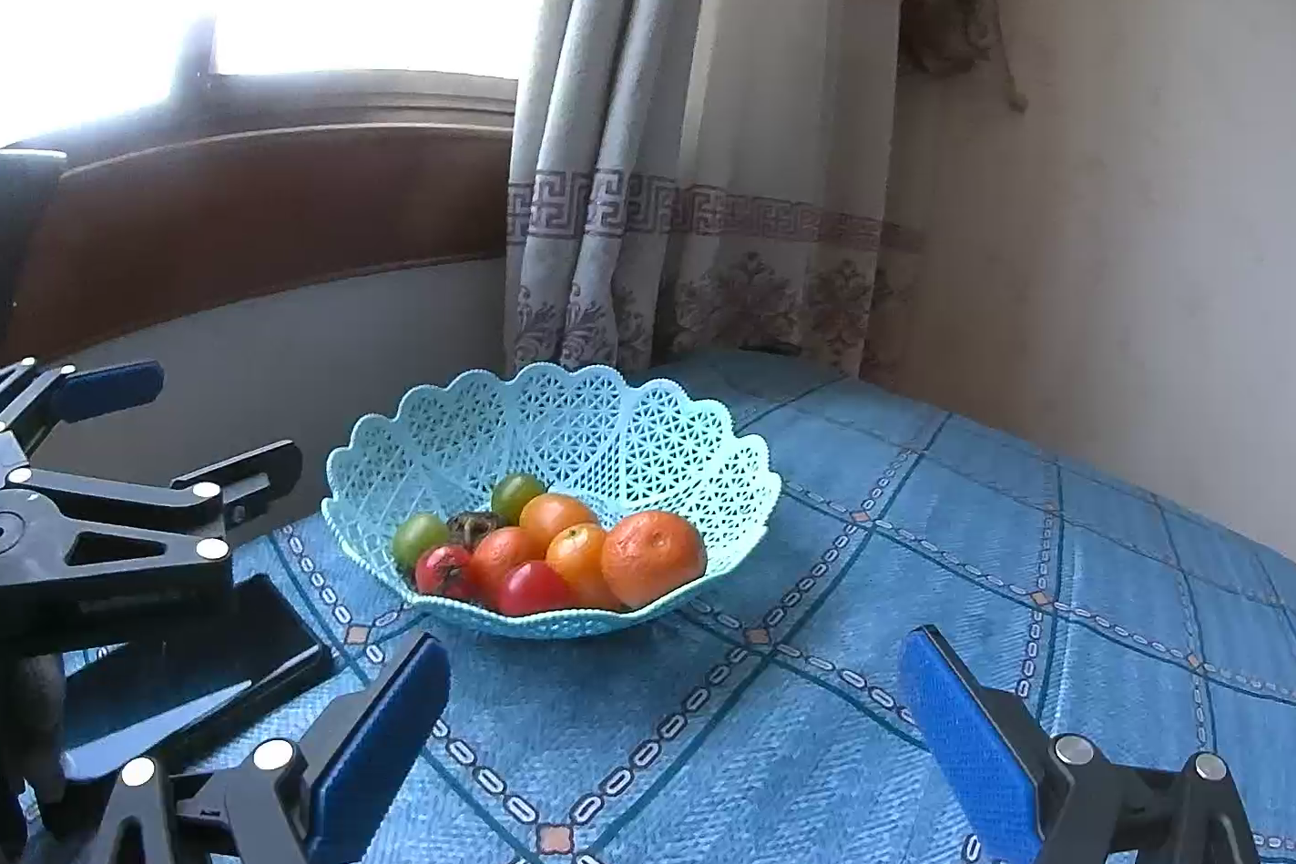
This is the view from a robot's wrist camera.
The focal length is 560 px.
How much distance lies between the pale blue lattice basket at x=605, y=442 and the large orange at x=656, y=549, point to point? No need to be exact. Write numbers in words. One hundred fifty-seven millimetres.
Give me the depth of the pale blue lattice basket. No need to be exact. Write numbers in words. Three hundred forty-three millimetres.
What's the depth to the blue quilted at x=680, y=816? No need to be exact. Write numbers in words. One hundred sixty-four millimetres.
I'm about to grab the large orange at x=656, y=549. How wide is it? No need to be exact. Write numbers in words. Thirty-nine millimetres.
